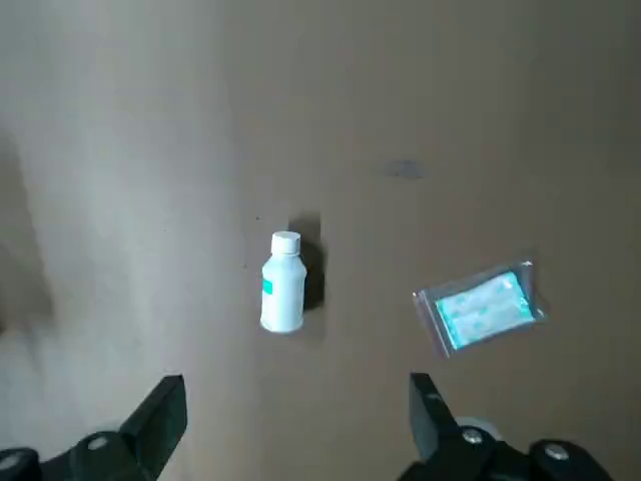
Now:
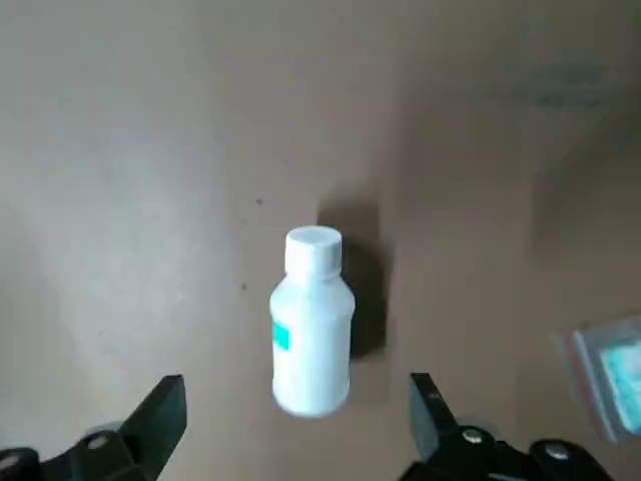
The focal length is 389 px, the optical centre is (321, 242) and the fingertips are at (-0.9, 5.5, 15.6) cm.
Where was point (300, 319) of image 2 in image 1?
[278, 277]
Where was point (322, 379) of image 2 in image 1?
[288, 311]
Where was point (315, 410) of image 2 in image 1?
[284, 329]
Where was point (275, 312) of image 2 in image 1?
[265, 274]
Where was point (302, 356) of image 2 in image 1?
[279, 298]
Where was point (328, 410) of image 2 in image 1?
[291, 329]
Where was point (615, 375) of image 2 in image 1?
[444, 315]
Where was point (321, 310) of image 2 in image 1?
[289, 272]
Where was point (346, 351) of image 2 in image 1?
[301, 296]
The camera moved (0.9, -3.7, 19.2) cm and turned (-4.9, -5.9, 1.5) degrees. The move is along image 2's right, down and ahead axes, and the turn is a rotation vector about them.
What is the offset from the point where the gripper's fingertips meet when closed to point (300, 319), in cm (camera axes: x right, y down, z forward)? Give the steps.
Match in image 1: (278, 277)
Lens distortion: small
Corrected for the turn = (278, 277) rotated by (4.9, 5.9, -1.5) degrees = (319, 244)
Shift in y = 244 − 319 = -75 px
Pixels from centre = 244 − 242 = 2 px
Depth = (focal length × move down − pixels from centre × move ahead) / shift = (389 × (-3.7) − 2 × 19.2) / (-75) = (-1439.3 − 38.4) / (-75) = -1477.7 / (-75) = 19.7 cm
Right of the camera = (x − centre x) × depth / focal length = (300 − 321) × 19.7 / 389 = -1.1 cm
Down from the camera = (y − centre y) × depth / focal length = (319 − 242) × 19.7 / 389 = 3.9 cm
Offset = (right, down, depth) − fingertips = (-1.1, 3.9, 19.7) − (-0.9, 5.5, 15.6) = (-0.2, -1.6, 4.1) cm
If I closed now, would that point be between the fingertips? no
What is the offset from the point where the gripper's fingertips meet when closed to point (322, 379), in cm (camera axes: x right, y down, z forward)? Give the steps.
Match in image 1: (288, 311)
Lens distortion: small
Corrected for the turn = (288, 311) rotated by (4.9, 5.9, -1.5) degrees = (330, 277)
Shift in y = 277 − 379 = -102 px
Pixels from centre = 277 − 242 = 35 px
Depth = (focal length × move down − pixels from centre × move ahead) / shift = (389 × (-3.7) − 35 × 19.2) / (-102) = (-1439.3 − 672) / (-102) = -2111.3 / (-102) = 20.7 cm
Right of the camera = (x − centre x) × depth / focal length = (322 − 321) × 20.7 / 389 = 0.1 cm
Down from the camera = (y − centre y) × depth / focal length = (379 − 242) × 20.7 / 389 = 7.3 cm
Offset = (right, down, depth) − fingertips = (0.1, 7.3, 20.7) − (-0.9, 5.5, 15.6) = (1.0, 1.8, 5.1) cm
If I closed now, would that point be between the fingertips? no
